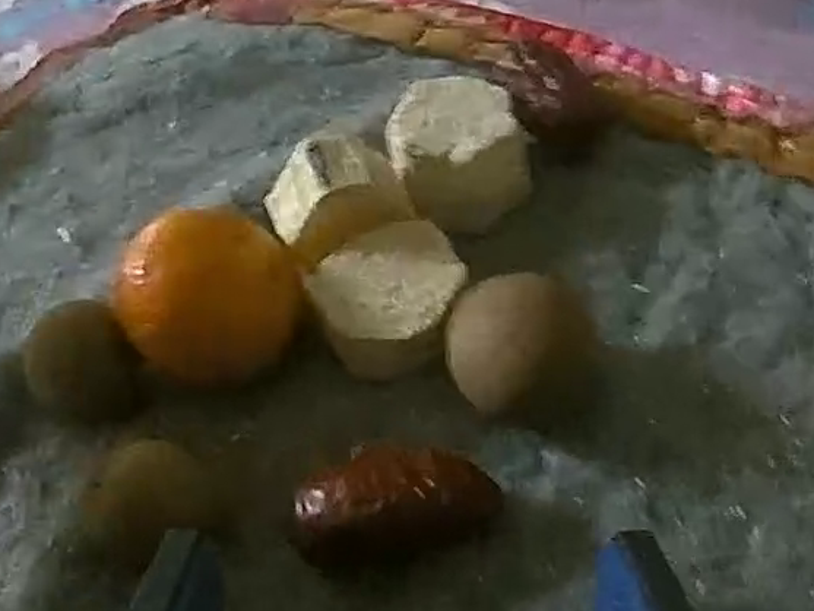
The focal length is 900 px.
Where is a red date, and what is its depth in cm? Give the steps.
Pixel: (396, 505)
Opposite edges: (290, 537), (485, 470)
Apparent size = √((485 - 290)² + (537 - 470)²) = 206 px
Actual size ≈ 3.1 cm
Depth = focal length · actual size / apparent size = 900 · 3.1 / 206 = 13.5 cm
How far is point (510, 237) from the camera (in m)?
0.173
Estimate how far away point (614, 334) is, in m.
0.156
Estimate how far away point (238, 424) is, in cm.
15.9
